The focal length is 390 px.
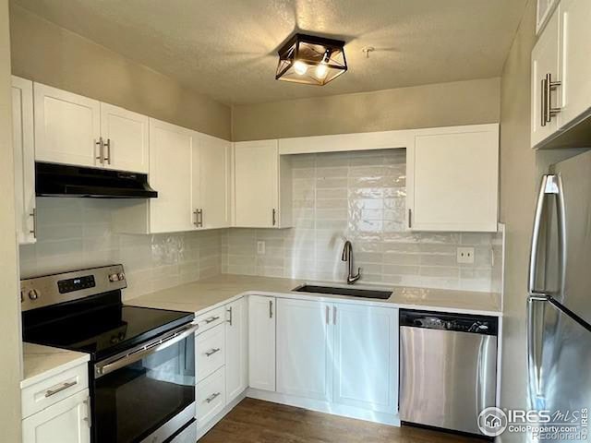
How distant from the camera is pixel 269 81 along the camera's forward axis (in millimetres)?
2852

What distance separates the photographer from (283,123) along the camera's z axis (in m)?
3.35

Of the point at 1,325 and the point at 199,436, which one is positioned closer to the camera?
the point at 1,325

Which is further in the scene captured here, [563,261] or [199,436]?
[199,436]

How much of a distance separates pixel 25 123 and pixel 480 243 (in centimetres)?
291

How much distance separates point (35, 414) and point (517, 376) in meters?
2.08

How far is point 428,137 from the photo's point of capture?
2.75m

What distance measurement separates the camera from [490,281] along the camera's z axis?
2.87 m

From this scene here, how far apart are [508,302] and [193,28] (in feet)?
7.41

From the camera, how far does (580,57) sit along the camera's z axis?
1027 millimetres

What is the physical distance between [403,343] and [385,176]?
1313mm

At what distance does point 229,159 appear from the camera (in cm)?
332

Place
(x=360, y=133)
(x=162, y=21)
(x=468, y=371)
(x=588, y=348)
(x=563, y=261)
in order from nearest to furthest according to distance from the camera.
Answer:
(x=588, y=348)
(x=563, y=261)
(x=162, y=21)
(x=468, y=371)
(x=360, y=133)

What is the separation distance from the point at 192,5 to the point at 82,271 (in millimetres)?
1579

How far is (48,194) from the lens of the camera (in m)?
1.77

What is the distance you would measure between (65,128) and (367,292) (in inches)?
92.6

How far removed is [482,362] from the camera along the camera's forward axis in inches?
96.0

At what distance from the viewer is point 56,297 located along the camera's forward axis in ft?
6.82

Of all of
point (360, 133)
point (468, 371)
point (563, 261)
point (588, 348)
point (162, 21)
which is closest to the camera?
point (588, 348)

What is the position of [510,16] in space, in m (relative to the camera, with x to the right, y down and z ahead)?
(1.05, -1.00, 1.88)

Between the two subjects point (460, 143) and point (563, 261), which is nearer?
point (563, 261)

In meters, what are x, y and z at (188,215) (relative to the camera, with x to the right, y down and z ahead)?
(-0.76, -0.04, 2.76)

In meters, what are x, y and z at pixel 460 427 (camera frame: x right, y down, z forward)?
(1.08, 1.35, 2.52)
